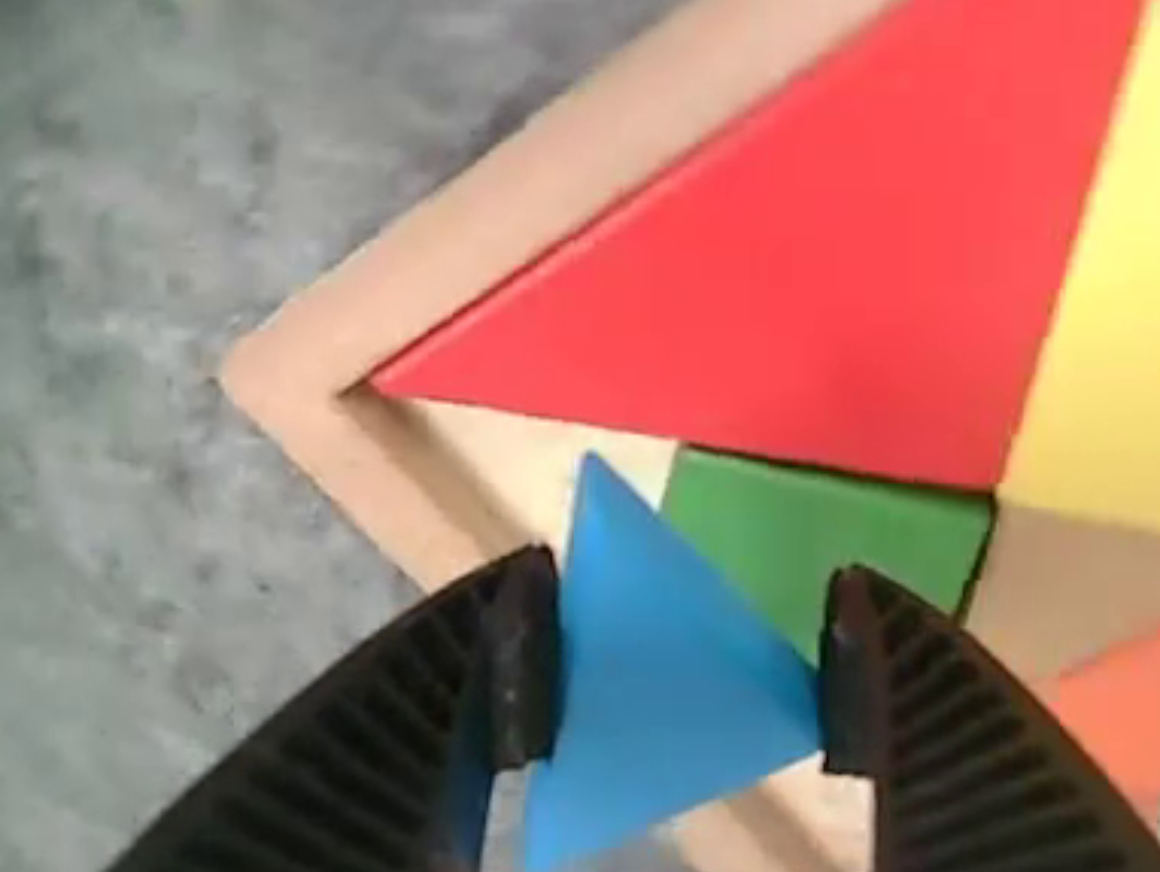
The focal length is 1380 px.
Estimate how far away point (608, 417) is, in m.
0.160
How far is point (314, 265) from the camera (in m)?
0.159
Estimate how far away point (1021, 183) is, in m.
0.144
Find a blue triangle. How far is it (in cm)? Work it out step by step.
Position in the image: (687, 697)
Endpoints: (564, 664), (813, 704)
Size in pixels = sqrt((813 - 564)^2 + (704 - 664)^2) = 252 px
True size: about 2.4 cm
Distance from the camera = focal length * true size / size in pixels = 1380 * 2.4 / 252 = 13.1 cm
